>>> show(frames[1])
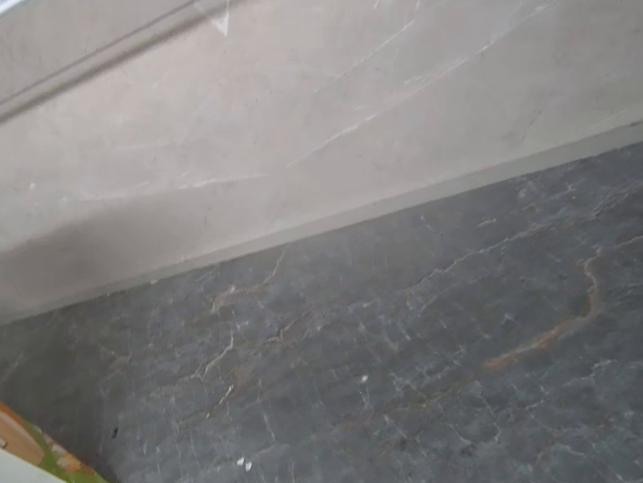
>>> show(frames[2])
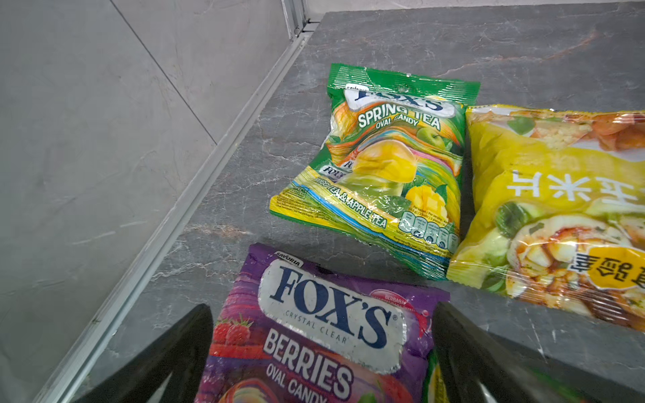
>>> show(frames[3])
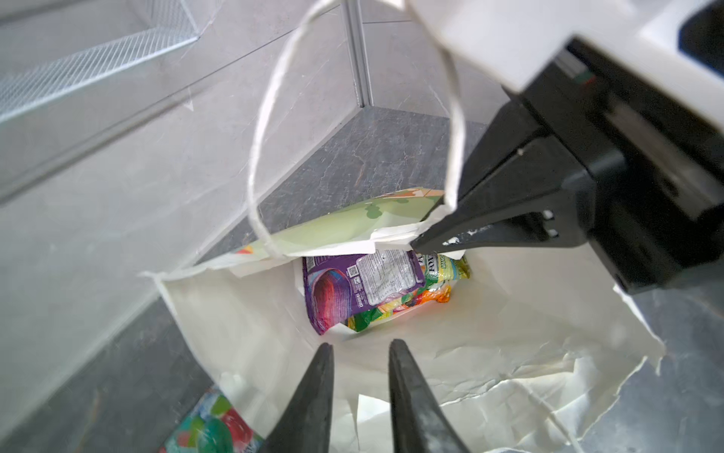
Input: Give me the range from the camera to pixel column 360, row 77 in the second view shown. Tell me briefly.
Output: Roughly 21.5 cm.
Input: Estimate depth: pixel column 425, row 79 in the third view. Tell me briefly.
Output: Approximately 65.9 cm.
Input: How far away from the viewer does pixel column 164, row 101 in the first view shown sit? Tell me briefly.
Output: About 38.4 cm.
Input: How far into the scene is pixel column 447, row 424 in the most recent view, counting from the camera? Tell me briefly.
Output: I'd say 6.1 cm.
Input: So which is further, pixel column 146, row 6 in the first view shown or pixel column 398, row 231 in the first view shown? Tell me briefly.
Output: I'd go with pixel column 398, row 231 in the first view shown.
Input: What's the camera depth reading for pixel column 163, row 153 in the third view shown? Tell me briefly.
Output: Close to 41.0 cm.
